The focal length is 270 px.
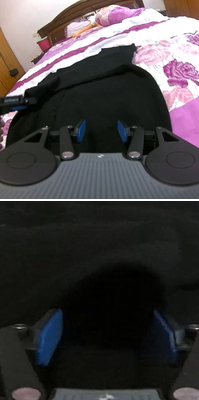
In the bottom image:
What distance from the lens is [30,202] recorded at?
0.29 metres

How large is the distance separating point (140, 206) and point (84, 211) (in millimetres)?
69

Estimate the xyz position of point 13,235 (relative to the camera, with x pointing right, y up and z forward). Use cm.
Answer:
(-7.9, 5.7, 23.4)

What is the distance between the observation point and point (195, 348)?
0.285 feet

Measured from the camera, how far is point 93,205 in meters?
0.29

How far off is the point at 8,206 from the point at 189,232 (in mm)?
204

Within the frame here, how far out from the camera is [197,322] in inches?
8.15

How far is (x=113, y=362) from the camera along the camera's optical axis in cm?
17.8

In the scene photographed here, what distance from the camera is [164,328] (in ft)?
0.38

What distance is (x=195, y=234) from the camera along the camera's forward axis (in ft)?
0.93

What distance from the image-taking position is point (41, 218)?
0.885 feet

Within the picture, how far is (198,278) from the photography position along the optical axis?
0.782ft

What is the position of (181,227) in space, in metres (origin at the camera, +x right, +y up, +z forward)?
(0.091, 0.079, 0.287)

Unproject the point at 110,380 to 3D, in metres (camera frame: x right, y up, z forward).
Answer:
(0.006, -0.051, 0.169)
